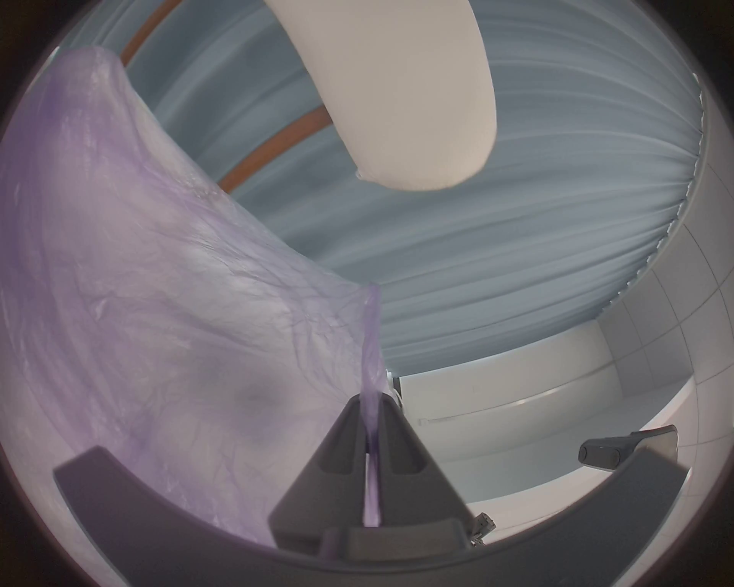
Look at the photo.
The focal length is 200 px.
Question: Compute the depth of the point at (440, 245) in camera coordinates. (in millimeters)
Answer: Roughly 691 millimeters

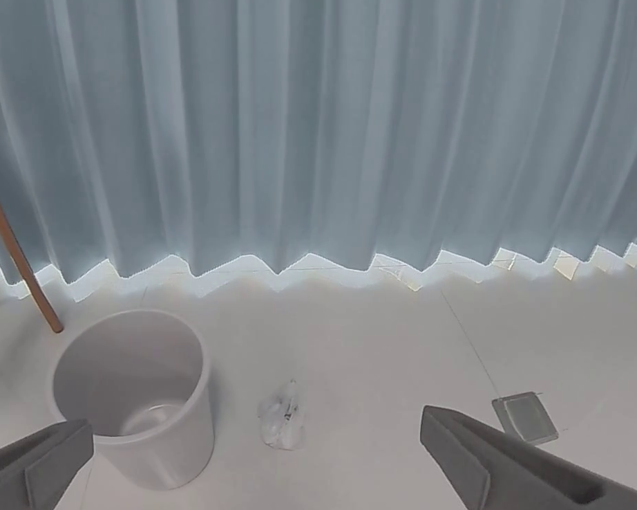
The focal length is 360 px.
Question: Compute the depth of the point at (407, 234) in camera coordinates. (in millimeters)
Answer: Roughly 935 millimeters

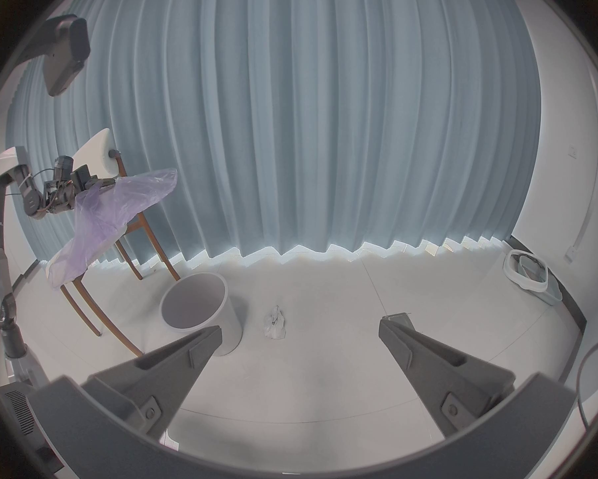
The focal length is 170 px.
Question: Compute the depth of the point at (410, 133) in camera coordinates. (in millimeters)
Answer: Roughly 596 millimeters

